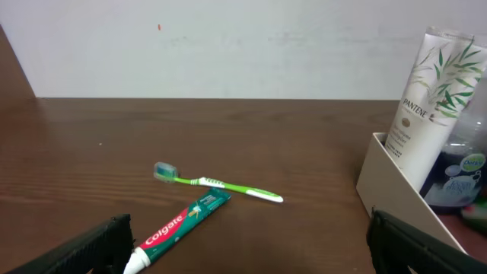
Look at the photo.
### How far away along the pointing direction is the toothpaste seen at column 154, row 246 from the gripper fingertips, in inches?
4.2 inches

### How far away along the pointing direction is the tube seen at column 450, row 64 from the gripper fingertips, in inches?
5.7 inches

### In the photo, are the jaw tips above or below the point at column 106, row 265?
above

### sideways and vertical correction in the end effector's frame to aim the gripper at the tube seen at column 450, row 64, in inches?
right: 6.9 inches and up: 1.4 inches

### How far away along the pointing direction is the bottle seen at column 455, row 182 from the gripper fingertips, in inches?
6.2 inches

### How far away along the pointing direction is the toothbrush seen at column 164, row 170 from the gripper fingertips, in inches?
9.0 inches

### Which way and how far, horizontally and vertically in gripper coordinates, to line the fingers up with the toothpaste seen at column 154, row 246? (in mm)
left: 93 millimeters and down: 140 millimeters

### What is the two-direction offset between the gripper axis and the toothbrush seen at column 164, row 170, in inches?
left: 4.6 inches and down: 5.1 inches

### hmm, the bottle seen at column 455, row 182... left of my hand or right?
right

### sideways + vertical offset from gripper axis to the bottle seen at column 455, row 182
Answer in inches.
right: 9.4 inches and down: 3.8 inches

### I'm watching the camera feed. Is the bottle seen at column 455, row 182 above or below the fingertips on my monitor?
above

